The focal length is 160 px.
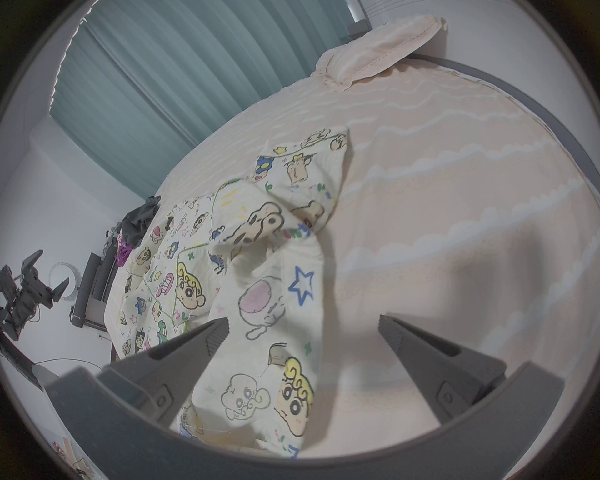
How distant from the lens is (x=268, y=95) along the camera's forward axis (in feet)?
3.376

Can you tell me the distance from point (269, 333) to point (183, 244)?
10.45 inches

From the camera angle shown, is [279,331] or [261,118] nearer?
[279,331]

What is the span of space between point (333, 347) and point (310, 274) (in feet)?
0.173

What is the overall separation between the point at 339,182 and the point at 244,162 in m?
0.247

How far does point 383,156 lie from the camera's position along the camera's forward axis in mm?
150

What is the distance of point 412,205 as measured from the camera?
0.114 m

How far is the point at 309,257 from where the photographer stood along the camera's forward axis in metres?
0.117

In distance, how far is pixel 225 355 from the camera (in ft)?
0.392

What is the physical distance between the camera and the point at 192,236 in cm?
26.2

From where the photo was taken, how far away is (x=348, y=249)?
123mm

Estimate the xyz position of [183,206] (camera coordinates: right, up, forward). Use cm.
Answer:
(-29.4, 8.6, 35.4)

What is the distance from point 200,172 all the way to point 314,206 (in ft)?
1.835

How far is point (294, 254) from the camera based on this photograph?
4.81 inches

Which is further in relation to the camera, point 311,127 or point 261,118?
point 261,118

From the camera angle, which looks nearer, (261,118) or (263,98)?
(261,118)

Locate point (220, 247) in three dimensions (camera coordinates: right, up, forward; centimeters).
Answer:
(-6.7, -0.6, 12.9)

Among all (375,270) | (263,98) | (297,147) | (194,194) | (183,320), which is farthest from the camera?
(263,98)

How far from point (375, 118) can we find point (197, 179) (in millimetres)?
530

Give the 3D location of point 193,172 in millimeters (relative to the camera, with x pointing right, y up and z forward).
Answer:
(-434, 276, 563)

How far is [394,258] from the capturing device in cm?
10.4

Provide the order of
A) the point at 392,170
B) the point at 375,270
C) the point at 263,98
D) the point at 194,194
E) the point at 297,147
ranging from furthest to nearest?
the point at 263,98, the point at 194,194, the point at 297,147, the point at 392,170, the point at 375,270

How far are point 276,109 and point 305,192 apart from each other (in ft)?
1.750
